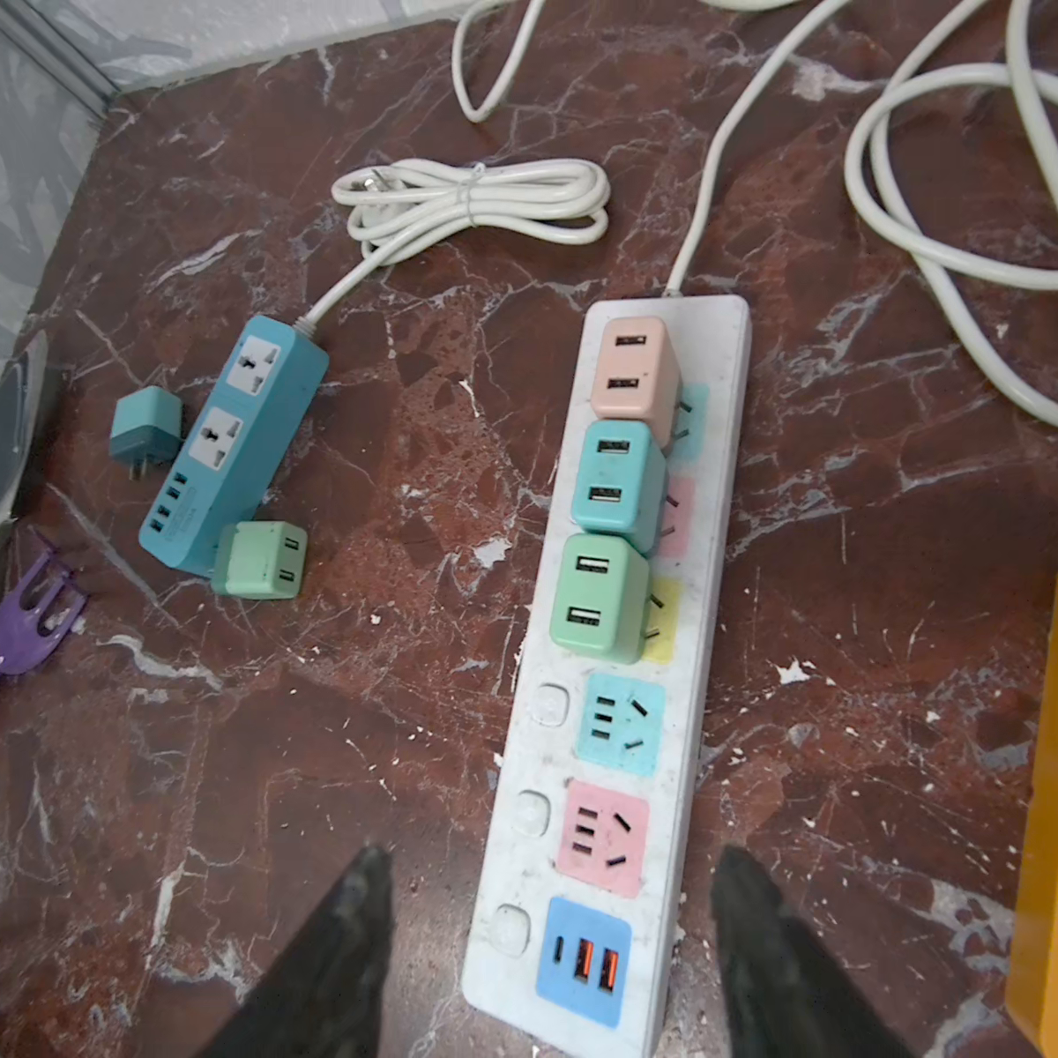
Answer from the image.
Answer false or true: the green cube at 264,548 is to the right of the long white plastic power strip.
false
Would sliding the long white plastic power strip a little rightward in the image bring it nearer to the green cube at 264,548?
no
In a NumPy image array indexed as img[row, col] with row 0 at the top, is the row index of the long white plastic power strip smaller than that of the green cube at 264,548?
no
